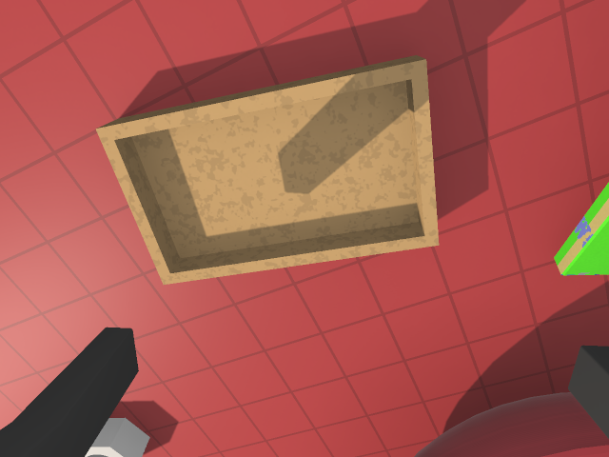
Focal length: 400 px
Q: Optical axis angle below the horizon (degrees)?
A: 63°
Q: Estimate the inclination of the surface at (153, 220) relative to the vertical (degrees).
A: 1°
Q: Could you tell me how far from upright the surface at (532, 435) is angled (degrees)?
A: 16°
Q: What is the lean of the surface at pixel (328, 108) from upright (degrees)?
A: 90°
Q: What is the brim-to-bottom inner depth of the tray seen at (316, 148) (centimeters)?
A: 0.9 cm
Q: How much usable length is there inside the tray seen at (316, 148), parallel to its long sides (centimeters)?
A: 7.5 cm
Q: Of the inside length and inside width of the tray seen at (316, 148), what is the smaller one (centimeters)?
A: 4.1 cm
